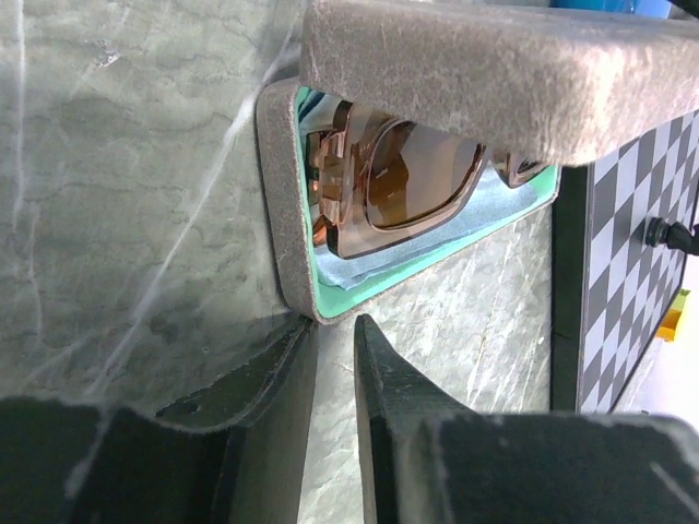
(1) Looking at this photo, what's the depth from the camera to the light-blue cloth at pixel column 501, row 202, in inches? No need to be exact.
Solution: roughly 8 inches
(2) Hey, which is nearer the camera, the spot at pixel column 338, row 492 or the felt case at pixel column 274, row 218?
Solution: the felt case at pixel column 274, row 218
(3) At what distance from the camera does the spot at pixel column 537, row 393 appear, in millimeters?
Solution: roughly 331 millimeters
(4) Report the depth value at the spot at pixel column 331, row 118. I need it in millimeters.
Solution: roughly 120 millimeters
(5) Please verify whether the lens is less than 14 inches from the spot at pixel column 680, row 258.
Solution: no
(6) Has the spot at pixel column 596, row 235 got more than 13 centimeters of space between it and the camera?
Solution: yes
